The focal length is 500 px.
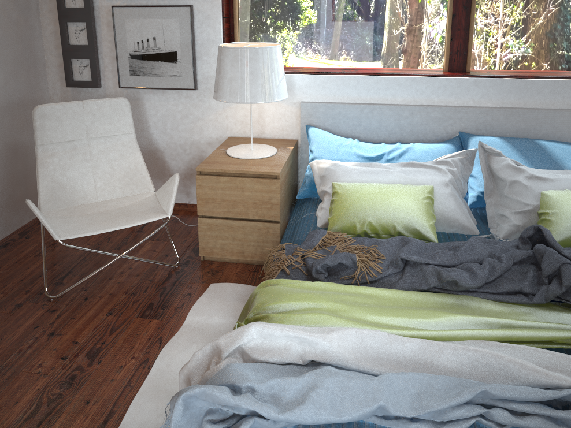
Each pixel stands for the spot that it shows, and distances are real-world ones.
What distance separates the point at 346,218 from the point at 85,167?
1.45m

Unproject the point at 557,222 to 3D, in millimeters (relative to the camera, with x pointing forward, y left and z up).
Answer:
(2140, -1126, -32)

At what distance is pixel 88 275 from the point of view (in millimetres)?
2596

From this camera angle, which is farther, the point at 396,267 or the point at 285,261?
the point at 285,261

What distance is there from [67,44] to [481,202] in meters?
2.56

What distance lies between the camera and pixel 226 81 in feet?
8.06

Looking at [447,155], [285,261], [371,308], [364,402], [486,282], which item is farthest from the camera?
[447,155]

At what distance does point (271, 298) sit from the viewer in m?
1.70

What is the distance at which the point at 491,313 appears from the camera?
5.45ft

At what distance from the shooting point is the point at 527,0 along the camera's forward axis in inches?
103

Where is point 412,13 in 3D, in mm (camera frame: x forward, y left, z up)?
(2746, -731, 1139)

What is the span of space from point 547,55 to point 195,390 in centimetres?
255

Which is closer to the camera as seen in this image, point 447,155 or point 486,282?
point 486,282

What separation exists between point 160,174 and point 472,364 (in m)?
2.32

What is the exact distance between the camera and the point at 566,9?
2.61 metres

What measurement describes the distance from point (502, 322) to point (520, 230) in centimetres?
79

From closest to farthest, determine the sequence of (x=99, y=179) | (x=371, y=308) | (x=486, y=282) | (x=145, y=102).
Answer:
1. (x=371, y=308)
2. (x=486, y=282)
3. (x=99, y=179)
4. (x=145, y=102)

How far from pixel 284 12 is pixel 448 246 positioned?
1.70 m

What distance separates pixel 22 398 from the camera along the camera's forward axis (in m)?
1.86

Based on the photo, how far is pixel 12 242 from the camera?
292cm

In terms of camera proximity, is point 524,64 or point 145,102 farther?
point 145,102

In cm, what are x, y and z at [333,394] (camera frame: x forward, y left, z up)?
(133, -12, -43)

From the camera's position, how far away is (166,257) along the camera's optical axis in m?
2.76
